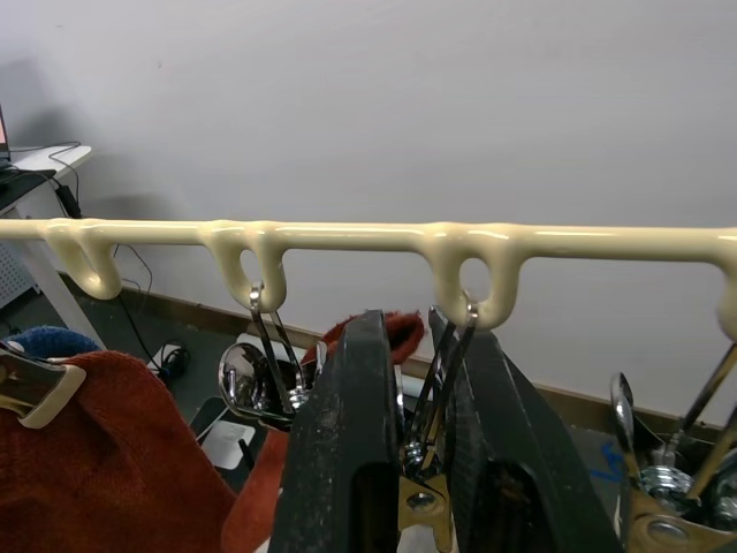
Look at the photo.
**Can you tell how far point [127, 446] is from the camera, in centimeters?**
About 15.2 cm from the camera.

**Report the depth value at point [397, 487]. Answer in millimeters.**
Roughly 62 mm.

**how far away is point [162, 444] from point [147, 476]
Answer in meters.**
It's about 0.012 m.

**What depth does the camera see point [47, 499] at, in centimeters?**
Maybe 14.8 cm.

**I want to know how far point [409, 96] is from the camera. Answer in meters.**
The camera is 0.676 m from point [409, 96].

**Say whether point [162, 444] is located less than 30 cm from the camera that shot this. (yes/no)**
yes

